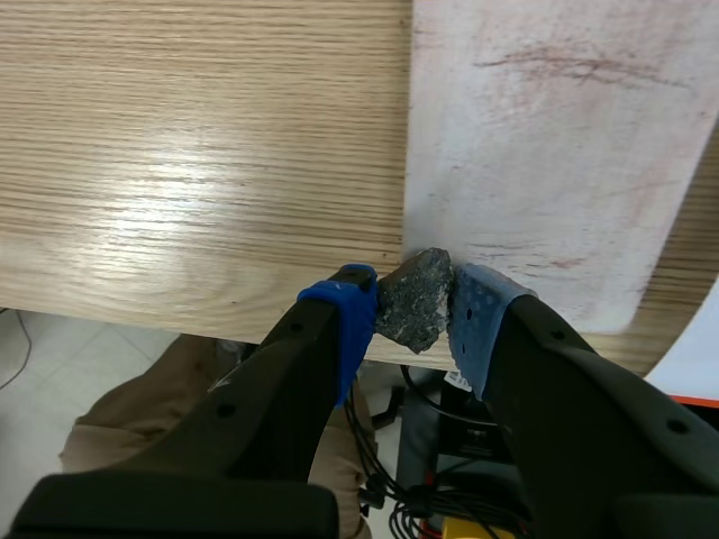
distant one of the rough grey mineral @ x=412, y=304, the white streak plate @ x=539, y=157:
rough grey mineral
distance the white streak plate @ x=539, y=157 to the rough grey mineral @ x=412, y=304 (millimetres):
60
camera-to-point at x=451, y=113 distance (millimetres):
100
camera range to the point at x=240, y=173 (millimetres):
129
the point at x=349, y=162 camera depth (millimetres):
122
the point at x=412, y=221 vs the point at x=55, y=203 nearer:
point at x=412, y=221
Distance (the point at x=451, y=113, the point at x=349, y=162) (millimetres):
33
